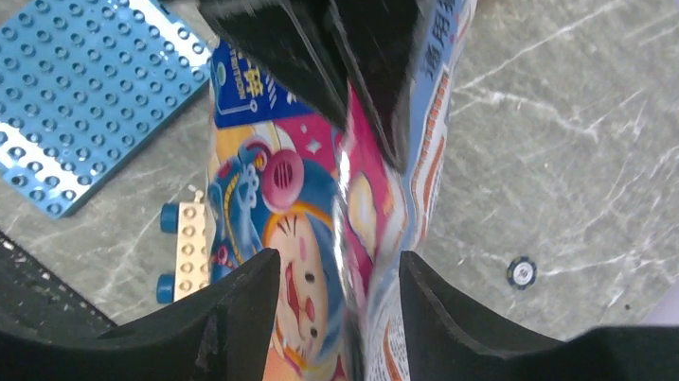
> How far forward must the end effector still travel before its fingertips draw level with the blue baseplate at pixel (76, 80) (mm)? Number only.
206
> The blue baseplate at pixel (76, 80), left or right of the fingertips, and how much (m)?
left 0.218
